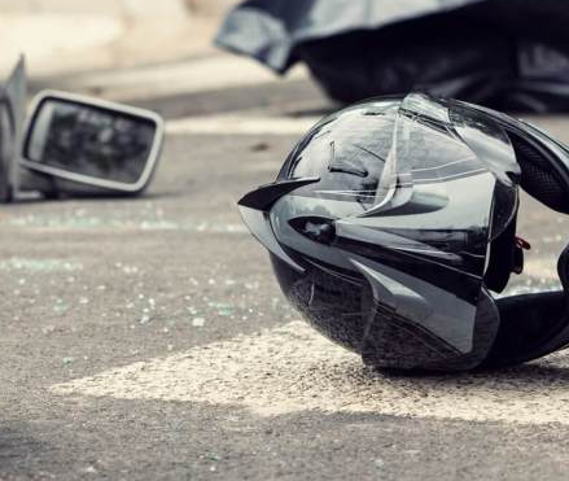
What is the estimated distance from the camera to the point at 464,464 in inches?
121

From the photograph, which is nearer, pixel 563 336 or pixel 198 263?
pixel 563 336

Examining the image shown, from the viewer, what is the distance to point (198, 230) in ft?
17.4

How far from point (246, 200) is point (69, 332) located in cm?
71

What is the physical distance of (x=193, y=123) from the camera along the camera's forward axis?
24.5 feet

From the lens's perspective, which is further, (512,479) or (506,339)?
(506,339)

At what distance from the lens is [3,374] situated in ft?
12.3

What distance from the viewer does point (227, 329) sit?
409cm

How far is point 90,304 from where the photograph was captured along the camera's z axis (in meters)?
4.35

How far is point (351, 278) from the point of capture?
3.48 metres

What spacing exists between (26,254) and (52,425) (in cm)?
168

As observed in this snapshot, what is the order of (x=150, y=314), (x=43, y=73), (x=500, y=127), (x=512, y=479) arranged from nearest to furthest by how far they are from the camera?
(x=512, y=479) < (x=500, y=127) < (x=150, y=314) < (x=43, y=73)

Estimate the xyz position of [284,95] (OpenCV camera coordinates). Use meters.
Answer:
(0.00, -0.55, 8.28)

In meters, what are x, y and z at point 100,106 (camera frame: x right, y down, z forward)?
(-0.50, -0.36, 5.90)

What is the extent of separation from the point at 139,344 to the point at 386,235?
28.6 inches

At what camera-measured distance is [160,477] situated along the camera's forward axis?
3.04 meters

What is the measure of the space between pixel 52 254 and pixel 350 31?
2797 mm

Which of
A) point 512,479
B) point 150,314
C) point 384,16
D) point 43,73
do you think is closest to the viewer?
point 512,479

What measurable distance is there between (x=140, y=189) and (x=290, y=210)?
2.41 meters

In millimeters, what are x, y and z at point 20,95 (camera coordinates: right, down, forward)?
(-708, -389, 5867)

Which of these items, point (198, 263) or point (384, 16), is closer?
point (198, 263)

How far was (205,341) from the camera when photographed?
3997 mm

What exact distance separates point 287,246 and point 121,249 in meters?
1.53
